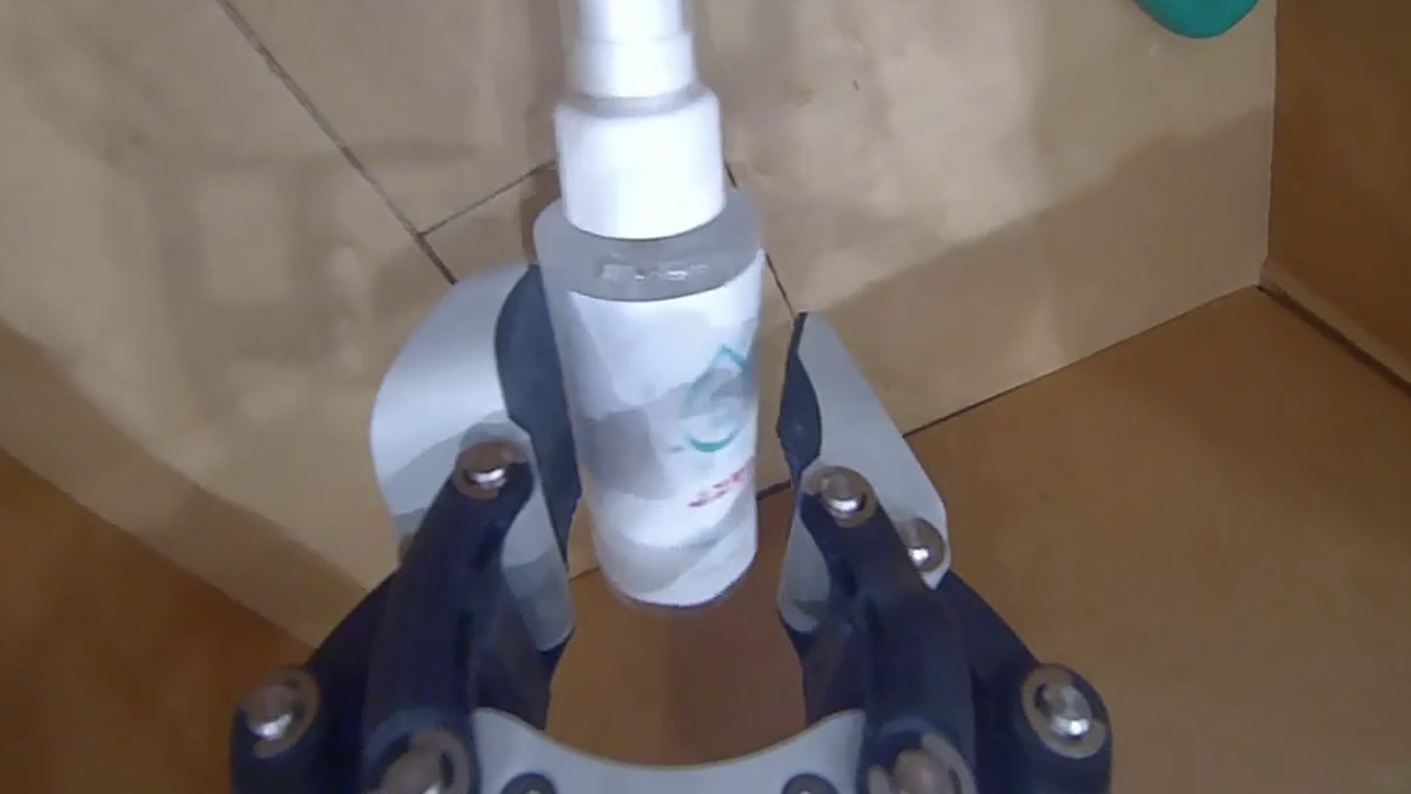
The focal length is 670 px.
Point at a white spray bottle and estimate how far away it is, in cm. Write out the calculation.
Position in the image: (648, 251)
Endpoints: (540, 265), (757, 222)
Span in pixels = sqrt((757 - 540)^2 + (265 - 222)^2) = 221 px
Real span ≈ 3.6 cm
Distance from the camera = focal length * real span / span in pixels = 670 * 3.6 / 221 = 10.9 cm
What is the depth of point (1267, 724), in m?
0.11
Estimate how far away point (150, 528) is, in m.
0.17
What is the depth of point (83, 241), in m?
0.12
